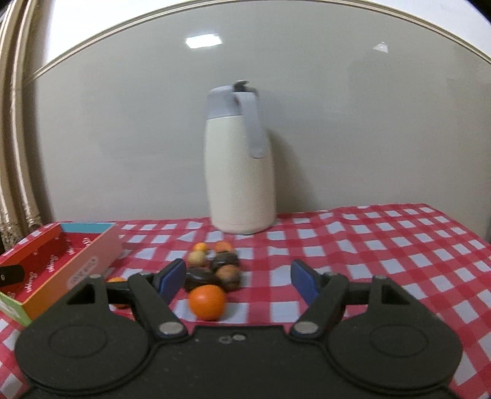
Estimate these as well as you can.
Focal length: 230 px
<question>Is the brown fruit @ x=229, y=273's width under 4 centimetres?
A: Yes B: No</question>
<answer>A</answer>
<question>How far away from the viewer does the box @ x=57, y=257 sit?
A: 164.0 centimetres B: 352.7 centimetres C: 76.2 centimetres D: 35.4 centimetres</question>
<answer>D</answer>
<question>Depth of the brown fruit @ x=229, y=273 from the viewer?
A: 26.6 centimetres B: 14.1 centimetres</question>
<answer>A</answer>
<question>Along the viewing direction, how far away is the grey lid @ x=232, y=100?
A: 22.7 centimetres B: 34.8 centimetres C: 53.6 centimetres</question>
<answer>B</answer>
